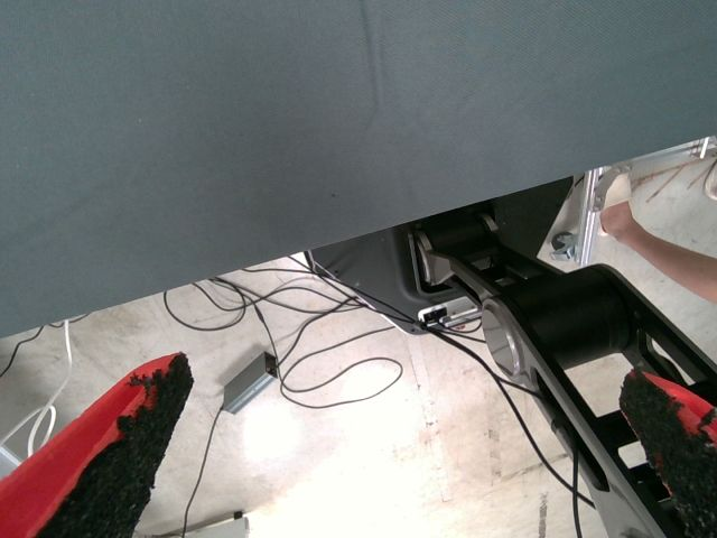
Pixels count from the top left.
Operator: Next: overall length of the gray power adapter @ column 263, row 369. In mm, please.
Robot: 248 millimetres
